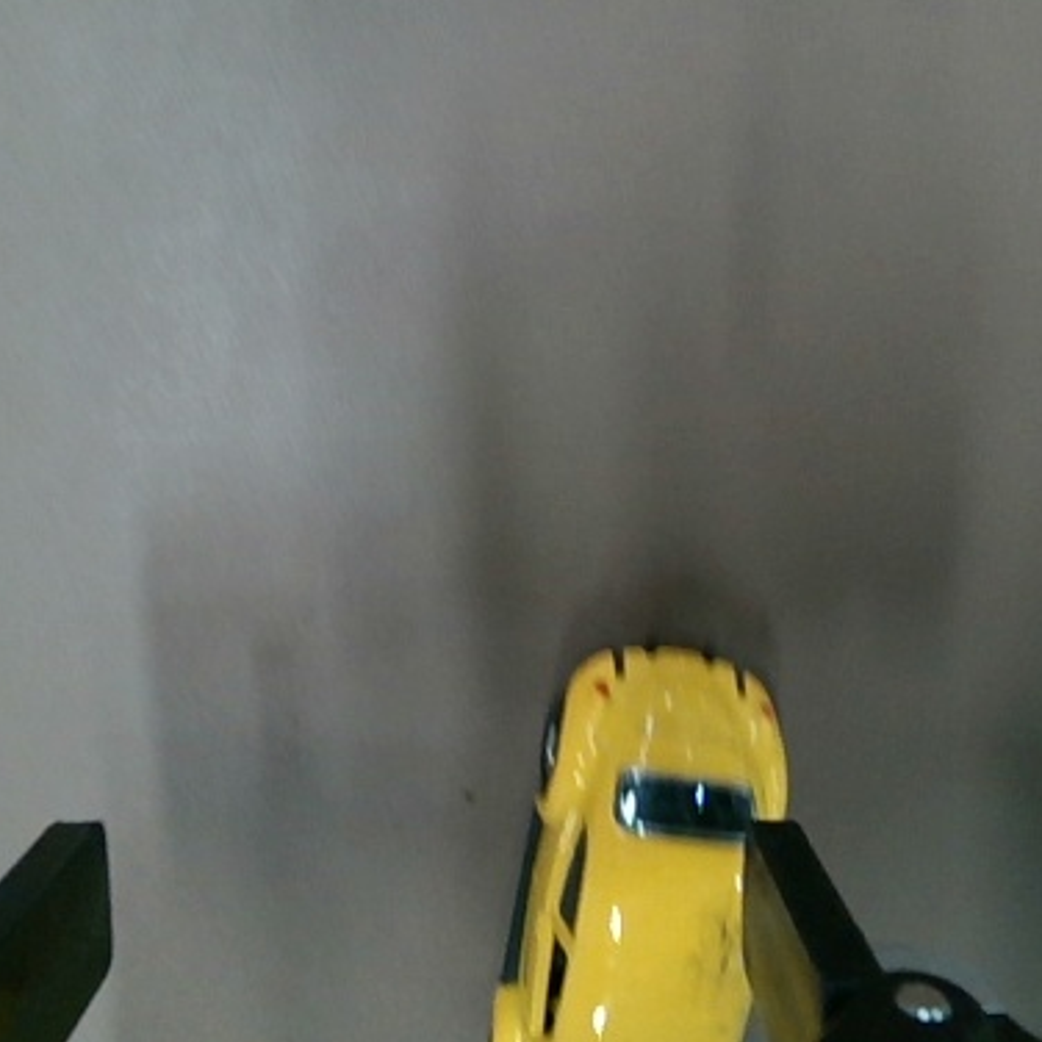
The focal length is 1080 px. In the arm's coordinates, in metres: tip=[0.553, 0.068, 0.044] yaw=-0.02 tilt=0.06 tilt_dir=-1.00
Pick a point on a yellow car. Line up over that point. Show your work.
Yellow car: pixel (619, 993)
Spot straight below the gripper: (435, 725)
Gap right in the picture ≈ 0.031 m
Gap up in the picture ≈ -0.033 m
Picture right, in the arm's axes = (cos(yaw), sin(yaw)) = (cos(-0.02), sin(-0.02)) = (1.000, -0.020)
Picture up, in the arm's axes = (-sin(yaw), cos(yaw)) = (0.020, 1.000)
Move = gap right × picture right + gap up × picture up = 0.031 × (1.000, -0.020) + (-0.033) × (0.020, 1.000) = (0.030, -0.034) m
Goal = tip + move = (0.553, 0.068) + (0.030, -0.034) = (0.583, 0.034) m
Length of the move = √(0.030² + (-0.034)²) = 0.045 m
Lined up before the move (within 0.02 m)? 0.045 ≥ 0.02, so no
